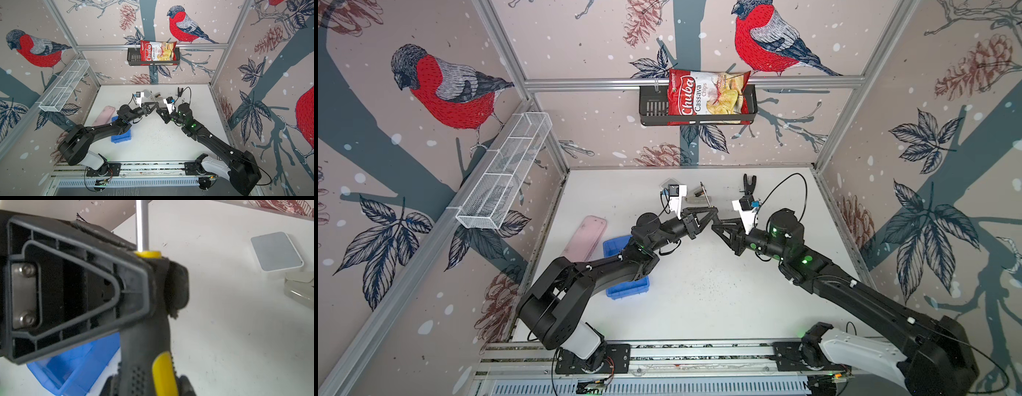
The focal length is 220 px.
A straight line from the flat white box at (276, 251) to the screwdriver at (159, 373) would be 42cm long.
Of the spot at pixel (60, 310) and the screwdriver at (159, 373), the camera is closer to the screwdriver at (159, 373).
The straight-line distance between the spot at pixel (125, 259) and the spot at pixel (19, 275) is 6cm.
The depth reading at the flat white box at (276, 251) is 42cm.
